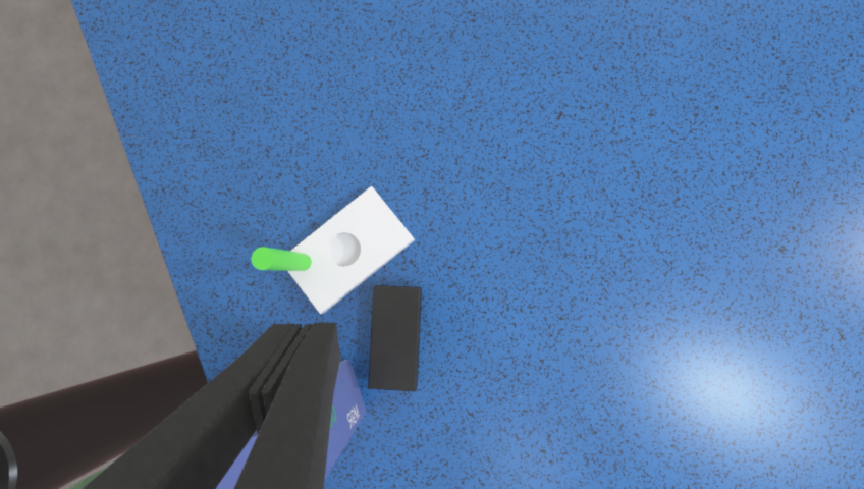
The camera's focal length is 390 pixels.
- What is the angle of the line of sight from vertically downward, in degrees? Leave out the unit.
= 5
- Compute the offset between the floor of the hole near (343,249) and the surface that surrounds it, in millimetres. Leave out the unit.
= 9
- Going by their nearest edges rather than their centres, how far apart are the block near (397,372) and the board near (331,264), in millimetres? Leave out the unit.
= 10
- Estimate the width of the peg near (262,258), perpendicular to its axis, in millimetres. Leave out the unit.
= 15
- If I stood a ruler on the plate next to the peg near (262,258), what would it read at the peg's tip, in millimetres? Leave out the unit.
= 69
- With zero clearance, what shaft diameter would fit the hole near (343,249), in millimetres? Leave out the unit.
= 28
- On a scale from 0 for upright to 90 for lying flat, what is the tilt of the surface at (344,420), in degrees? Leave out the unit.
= 0
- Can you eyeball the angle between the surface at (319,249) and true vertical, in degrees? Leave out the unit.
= 90
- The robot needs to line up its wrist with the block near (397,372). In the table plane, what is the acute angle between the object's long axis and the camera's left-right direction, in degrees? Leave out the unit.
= 87
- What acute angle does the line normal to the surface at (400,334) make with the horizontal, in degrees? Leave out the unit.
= 90
